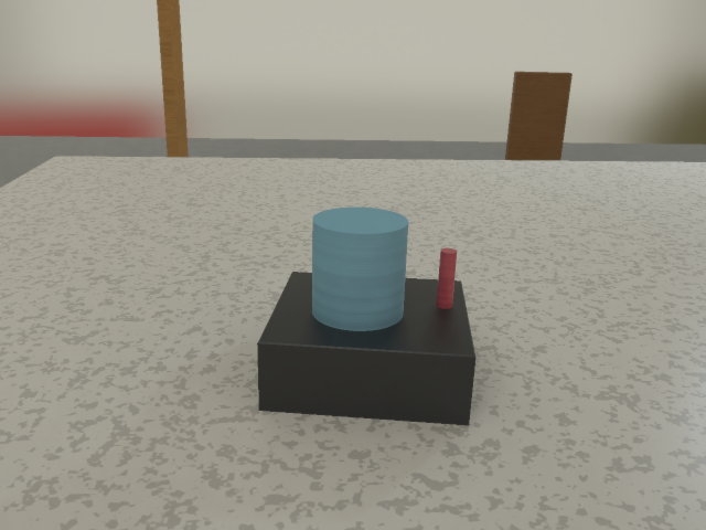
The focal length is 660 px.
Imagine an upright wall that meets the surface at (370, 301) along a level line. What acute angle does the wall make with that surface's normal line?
~90°

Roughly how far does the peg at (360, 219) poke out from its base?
~0.037 m

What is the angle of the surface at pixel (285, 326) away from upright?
~90°

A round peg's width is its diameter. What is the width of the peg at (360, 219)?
~0.035 m

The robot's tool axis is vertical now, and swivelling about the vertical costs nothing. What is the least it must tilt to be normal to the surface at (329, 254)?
~90°

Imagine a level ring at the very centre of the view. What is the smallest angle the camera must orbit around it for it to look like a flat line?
~20°

